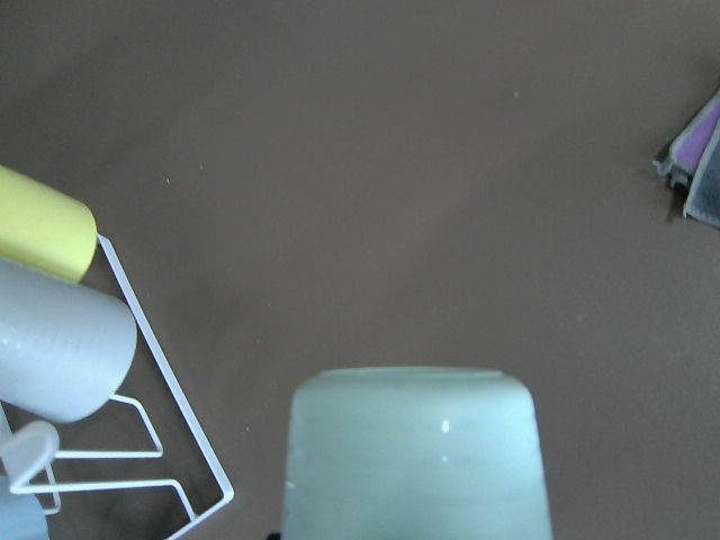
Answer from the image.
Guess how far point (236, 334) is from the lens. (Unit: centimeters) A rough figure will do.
It's 39 cm away.
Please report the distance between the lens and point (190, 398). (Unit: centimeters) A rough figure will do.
It's 38 cm away.
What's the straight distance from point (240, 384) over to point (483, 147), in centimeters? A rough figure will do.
Straight line: 26 cm.
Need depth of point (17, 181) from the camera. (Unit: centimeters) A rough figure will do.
Around 30 cm.
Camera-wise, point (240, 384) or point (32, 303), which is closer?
Looks like point (32, 303).
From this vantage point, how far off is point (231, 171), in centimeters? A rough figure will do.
About 44 cm from the camera.
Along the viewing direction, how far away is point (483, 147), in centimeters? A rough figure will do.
The camera is 41 cm from point (483, 147).
